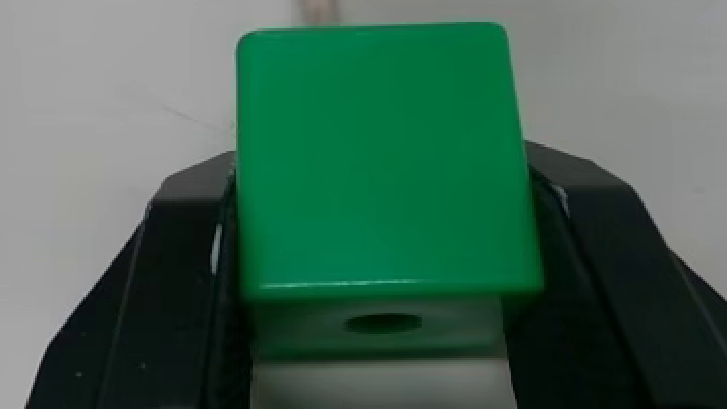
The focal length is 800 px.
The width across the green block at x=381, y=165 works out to 1.1 inches.
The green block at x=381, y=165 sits 3.0 inches from the camera.
